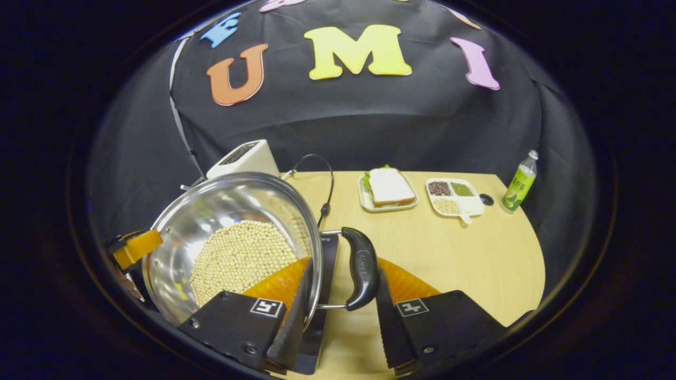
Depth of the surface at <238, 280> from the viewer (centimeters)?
16 cm
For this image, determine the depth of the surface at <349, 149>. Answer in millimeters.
666 mm
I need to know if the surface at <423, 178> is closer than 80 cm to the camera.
Yep
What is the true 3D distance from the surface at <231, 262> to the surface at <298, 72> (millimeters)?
691 mm
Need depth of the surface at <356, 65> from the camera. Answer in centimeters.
44 cm
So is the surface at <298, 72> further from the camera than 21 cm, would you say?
Yep
